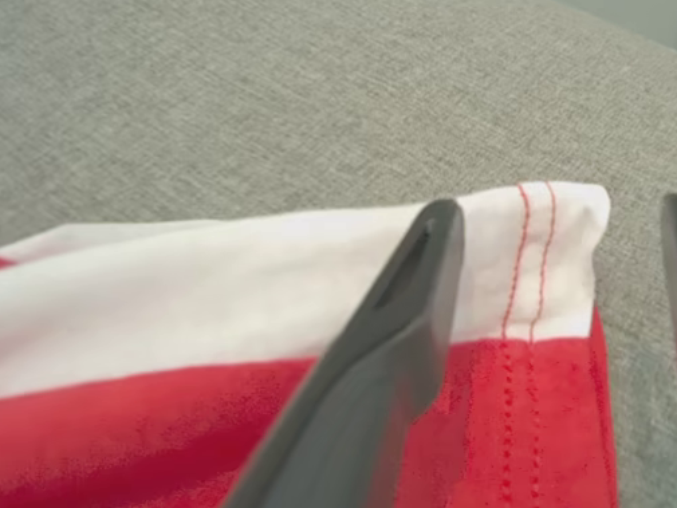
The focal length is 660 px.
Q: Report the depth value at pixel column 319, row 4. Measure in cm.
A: ~23.5 centimetres.
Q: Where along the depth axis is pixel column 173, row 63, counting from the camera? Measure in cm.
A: ~21.8 centimetres.
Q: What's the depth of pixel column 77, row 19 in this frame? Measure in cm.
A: ~23.4 centimetres.
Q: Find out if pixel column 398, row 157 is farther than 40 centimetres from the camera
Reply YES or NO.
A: NO.
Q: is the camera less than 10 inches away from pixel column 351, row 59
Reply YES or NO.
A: YES.
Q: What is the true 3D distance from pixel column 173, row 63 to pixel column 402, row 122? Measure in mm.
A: ~73 millimetres.
